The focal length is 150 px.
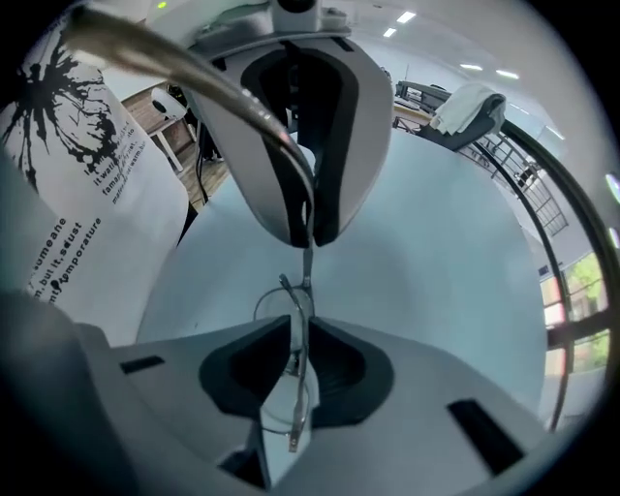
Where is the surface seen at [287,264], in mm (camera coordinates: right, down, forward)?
(-16, 20, 156)

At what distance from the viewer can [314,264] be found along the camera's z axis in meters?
0.156

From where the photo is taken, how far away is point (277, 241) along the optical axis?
6.68 inches

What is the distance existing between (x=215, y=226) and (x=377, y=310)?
8.76 inches

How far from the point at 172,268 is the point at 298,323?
17.6 cm

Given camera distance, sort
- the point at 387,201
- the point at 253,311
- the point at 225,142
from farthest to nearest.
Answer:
the point at 387,201 > the point at 253,311 > the point at 225,142

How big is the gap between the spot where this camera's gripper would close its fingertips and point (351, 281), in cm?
7.2

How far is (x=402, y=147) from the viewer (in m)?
0.301

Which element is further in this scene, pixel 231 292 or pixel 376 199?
pixel 376 199

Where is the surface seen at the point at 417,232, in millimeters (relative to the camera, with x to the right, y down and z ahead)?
(160, -20, 172)

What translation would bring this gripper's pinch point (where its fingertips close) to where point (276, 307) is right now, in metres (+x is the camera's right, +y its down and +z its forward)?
(-0.018, 0.007, 0.029)

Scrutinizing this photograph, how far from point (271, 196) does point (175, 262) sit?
18.6 cm

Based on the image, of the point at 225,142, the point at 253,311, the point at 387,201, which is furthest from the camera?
the point at 387,201

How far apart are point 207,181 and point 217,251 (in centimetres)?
197.1

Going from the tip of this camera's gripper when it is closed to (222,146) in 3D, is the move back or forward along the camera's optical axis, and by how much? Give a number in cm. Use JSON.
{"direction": "back", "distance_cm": 4.4}

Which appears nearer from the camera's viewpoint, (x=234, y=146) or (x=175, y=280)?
(x=234, y=146)

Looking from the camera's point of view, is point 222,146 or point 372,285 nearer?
point 222,146

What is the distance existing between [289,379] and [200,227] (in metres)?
0.215

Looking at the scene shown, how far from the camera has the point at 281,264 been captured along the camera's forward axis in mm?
156

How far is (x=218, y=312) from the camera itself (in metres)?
0.133

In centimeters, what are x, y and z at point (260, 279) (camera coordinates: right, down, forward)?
(-4.5, 3.5, 14.9)

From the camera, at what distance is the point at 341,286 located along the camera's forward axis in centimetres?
14.4

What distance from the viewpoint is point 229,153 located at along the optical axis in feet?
0.206

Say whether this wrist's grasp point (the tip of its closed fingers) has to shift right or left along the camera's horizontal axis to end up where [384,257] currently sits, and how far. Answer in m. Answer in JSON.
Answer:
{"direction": "right", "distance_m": 0.103}

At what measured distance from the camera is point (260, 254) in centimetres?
16.3

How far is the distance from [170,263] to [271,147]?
0.203 metres

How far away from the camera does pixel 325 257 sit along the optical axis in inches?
6.27
